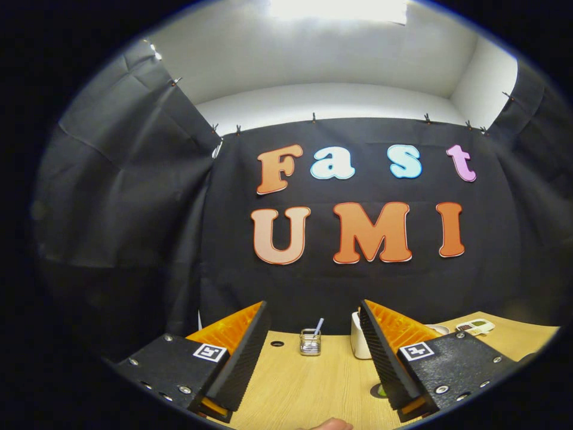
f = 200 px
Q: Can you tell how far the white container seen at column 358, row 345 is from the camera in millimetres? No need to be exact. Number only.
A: 413
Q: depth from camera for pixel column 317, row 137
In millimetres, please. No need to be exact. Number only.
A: 1040
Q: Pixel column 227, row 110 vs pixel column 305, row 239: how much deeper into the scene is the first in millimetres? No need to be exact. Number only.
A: 1107
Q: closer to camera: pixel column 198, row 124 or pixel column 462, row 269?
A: pixel column 462, row 269
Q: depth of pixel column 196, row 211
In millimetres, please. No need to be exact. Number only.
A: 996
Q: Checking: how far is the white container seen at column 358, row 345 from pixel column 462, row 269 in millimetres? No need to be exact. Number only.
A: 611
